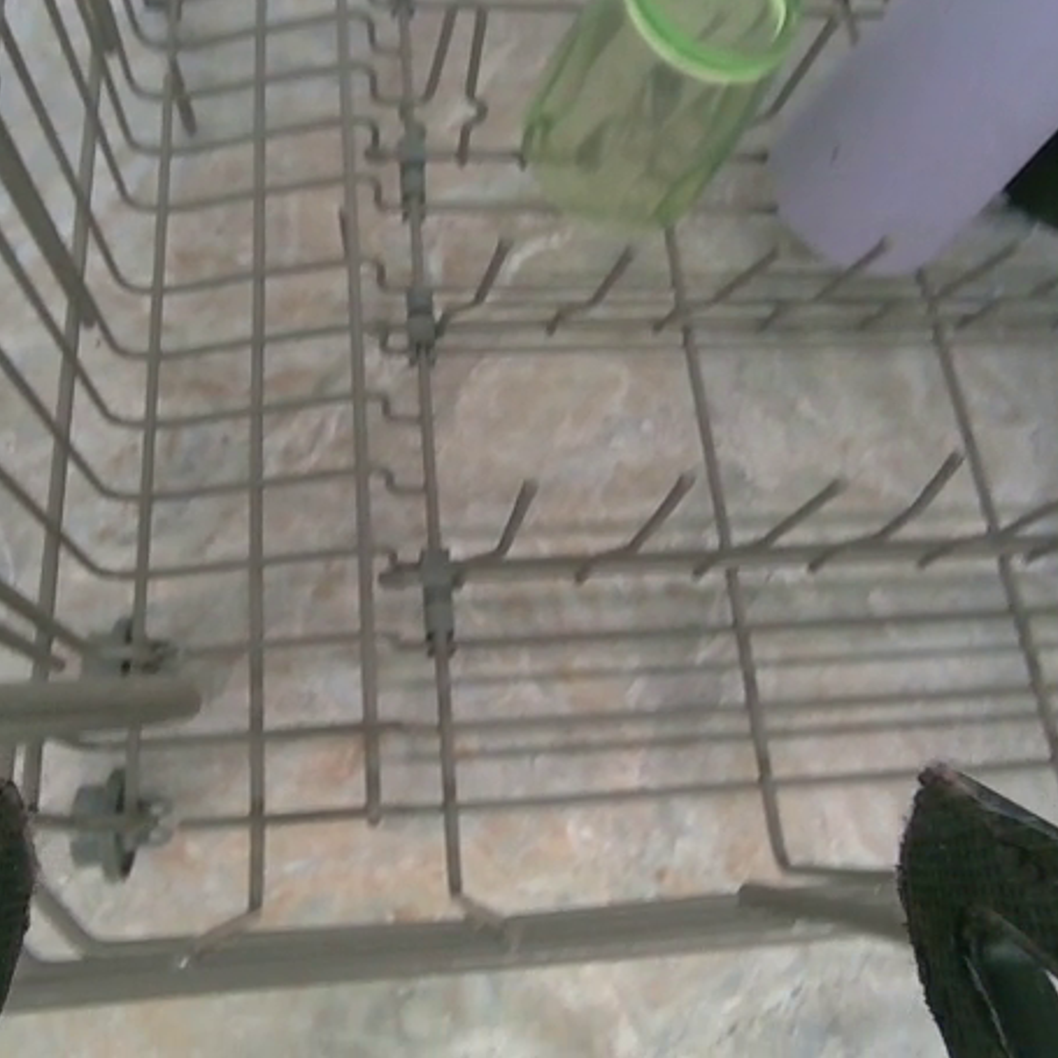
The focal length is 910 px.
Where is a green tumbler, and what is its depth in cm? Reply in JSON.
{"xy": [659, 70], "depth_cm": 29.8}
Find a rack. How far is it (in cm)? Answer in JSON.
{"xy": [561, 675], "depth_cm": 34.9}
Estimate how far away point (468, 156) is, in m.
0.422
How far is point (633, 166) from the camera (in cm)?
33.6
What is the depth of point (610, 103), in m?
0.321
